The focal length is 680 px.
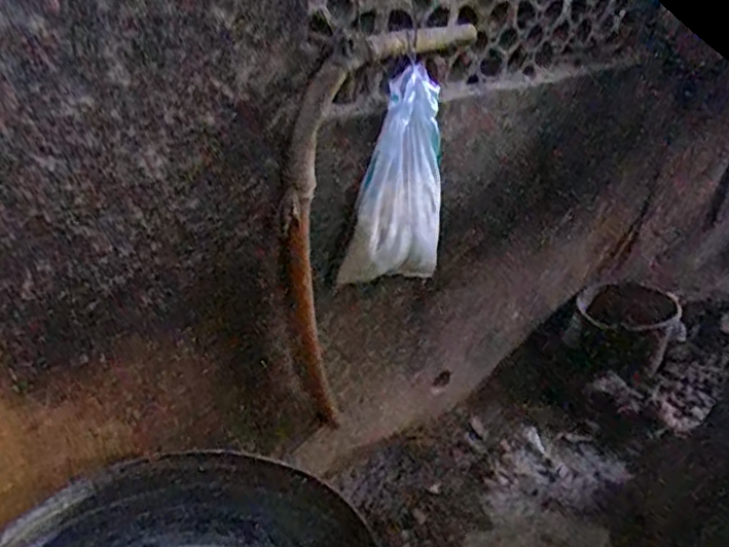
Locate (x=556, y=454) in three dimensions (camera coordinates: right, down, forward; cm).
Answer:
(56.0, 52.8, 199.5)

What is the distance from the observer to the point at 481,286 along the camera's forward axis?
1.954 metres

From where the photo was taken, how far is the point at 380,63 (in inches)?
52.10

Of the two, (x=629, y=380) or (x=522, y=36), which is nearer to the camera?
(x=522, y=36)

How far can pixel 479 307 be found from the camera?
1.971 m

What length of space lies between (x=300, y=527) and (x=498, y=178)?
1121 mm

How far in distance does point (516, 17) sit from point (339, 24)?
558mm

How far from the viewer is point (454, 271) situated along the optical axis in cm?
188.2

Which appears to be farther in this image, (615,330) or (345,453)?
(615,330)

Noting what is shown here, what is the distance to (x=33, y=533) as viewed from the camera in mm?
949

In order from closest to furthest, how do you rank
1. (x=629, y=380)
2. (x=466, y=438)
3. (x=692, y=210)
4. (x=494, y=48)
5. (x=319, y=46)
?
(x=319, y=46), (x=494, y=48), (x=466, y=438), (x=629, y=380), (x=692, y=210)

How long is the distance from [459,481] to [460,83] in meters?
1.029

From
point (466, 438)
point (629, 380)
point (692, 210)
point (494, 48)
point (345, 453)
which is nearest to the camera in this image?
point (494, 48)

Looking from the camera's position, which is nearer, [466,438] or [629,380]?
[466,438]

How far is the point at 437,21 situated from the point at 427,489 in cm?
116.6

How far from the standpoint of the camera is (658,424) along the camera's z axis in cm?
209.0

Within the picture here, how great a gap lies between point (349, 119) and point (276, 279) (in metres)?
0.345

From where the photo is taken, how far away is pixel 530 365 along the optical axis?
236.0cm

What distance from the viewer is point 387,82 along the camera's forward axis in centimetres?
135.0

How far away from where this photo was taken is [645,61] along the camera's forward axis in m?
2.057

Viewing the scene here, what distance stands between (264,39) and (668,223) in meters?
1.923

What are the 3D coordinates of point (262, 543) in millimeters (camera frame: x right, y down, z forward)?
(-157, 416, 1056)

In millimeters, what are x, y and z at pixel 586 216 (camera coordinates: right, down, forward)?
(690, -177, 2129)
